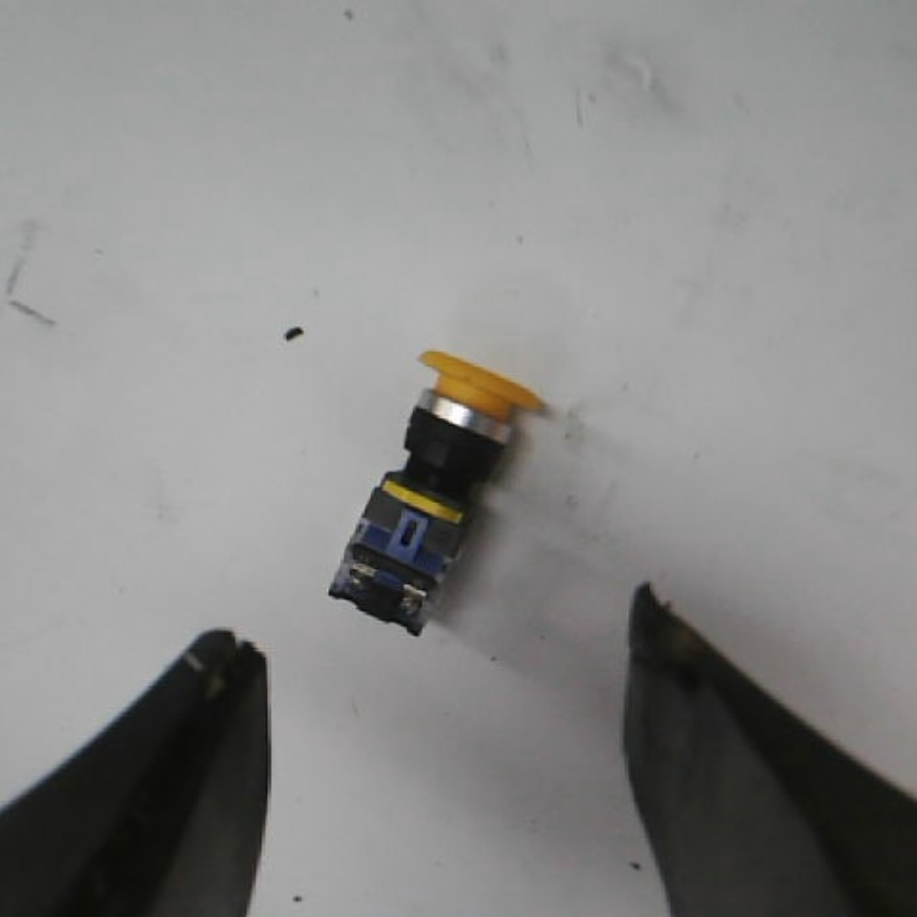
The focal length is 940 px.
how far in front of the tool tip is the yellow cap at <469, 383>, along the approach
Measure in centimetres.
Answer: 15.1
